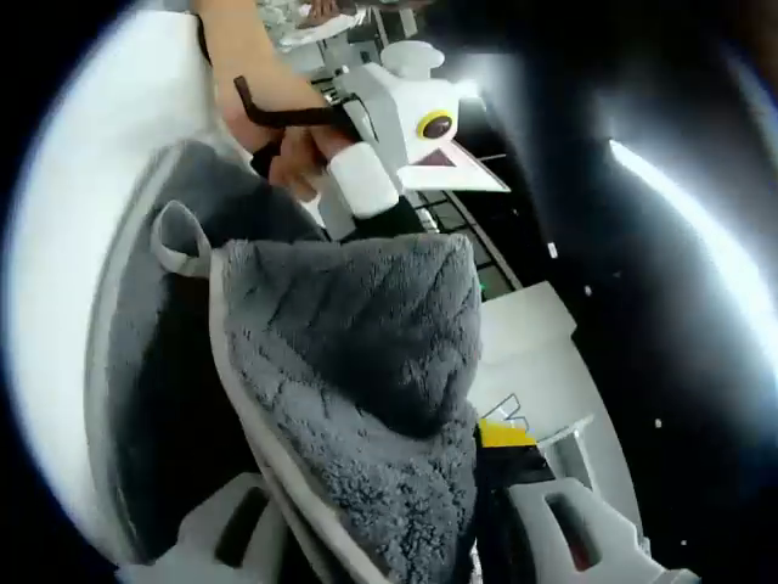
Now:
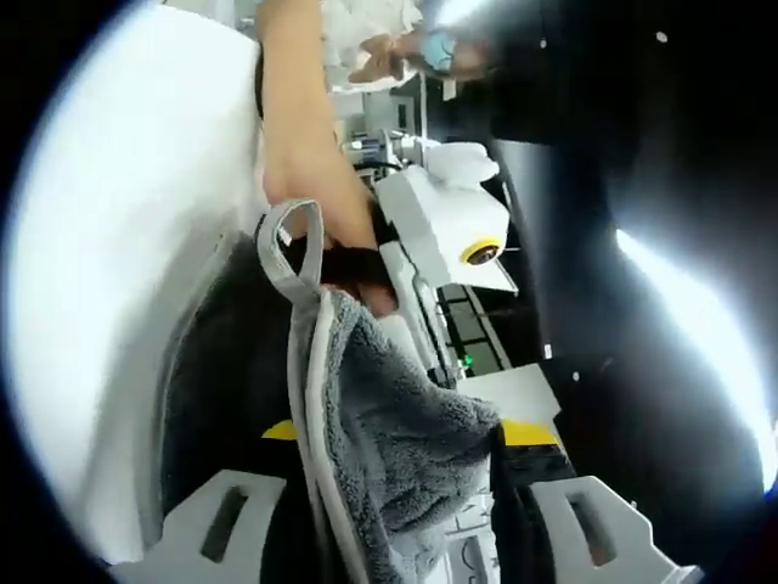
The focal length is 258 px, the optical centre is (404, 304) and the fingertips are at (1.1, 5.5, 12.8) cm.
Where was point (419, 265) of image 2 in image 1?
[377, 131]
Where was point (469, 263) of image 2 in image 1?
[426, 137]
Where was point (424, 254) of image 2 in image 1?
[382, 118]
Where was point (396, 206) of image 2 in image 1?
[354, 77]
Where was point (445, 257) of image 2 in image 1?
[403, 129]
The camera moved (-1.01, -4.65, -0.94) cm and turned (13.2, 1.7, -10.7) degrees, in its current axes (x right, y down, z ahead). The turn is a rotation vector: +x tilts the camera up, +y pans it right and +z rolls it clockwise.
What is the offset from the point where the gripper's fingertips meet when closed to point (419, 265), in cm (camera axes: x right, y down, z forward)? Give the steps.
Match in image 1: (377, 131)
Lens distortion: too large to triangulate
Estimated depth: about 15.2 cm
Right of the camera = (x - centre x) * depth / focal length = (419 - 404) * 15.2 / 258 = 0.9 cm
Down from the camera = (y - centre y) * depth / focal length = (265 - 304) * 15.2 / 258 = -2.3 cm
From the fingertips = (right, down, depth) - fingertips = (0.9, -2.3, 15.2) - (1.1, 5.5, 12.8) = (-0.2, -7.8, 2.4) cm
Would the fingertips close on that exact spot? no
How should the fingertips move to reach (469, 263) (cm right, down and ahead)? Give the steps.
Match in image 1: (426, 137)
Lens distortion: too large to triangulate
Estimated depth: about 16.0 cm
Right of the camera: about 4.2 cm
Down from the camera: about -2.6 cm
From the fingertips = (right, down, depth) - fingertips = (4.2, -2.6, 16.0) - (1.1, 5.5, 12.8) = (3.1, -8.1, 3.2) cm
Would the fingertips close on that exact spot? no
